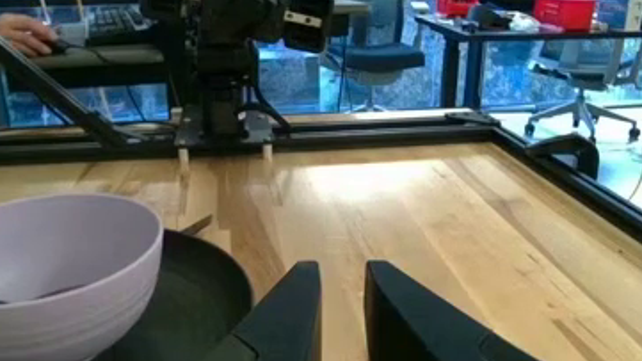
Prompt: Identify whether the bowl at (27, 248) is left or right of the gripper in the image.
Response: left

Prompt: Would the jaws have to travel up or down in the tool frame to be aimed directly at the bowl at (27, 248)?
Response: down

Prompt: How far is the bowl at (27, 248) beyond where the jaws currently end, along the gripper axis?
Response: roughly 26.4 centimeters

